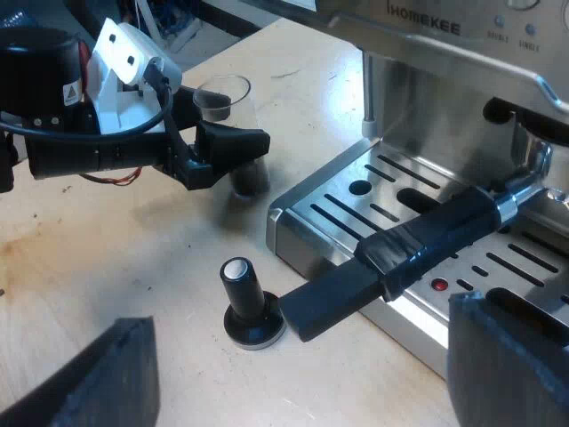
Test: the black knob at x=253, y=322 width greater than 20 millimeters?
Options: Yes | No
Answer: Yes
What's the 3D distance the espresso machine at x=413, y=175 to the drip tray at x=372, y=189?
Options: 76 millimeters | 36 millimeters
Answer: 36 millimeters
